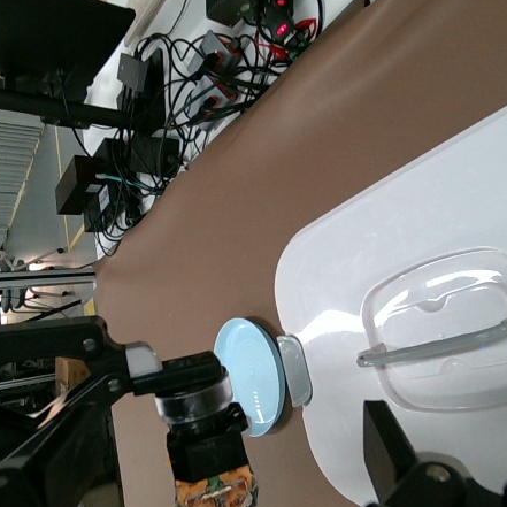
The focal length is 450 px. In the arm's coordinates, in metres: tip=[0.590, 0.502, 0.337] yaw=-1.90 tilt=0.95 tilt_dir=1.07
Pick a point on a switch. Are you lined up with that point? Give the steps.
Switch: at (208, 435)
Going straight down, the gripper lands at: (482, 344)
Error right in the image ≈ -0.059 m
Error up in the image ≈ -0.034 m
Image right, in the arm's axes = (cos(yaw), sin(yaw)) = (cos(-1.90), sin(-1.90)) = (-0.323, -0.946)
Image up, in the arm's axes = (-sin(yaw), cos(yaw)) = (0.946, -0.323)
Move = error right · image right + error up · image up = -0.059 · (-0.323, -0.946) + (-0.034) · (0.946, -0.323) = (-0.013, 0.067) m
Target = tip + move = (0.590, 0.502) + (-0.013, 0.067) = (0.577, 0.569) m
Distance to move = √((-0.013)² + 0.067²) = 0.068 m
Lined up (within 0.02 m)? 0.068 ≥ 0.02, so no
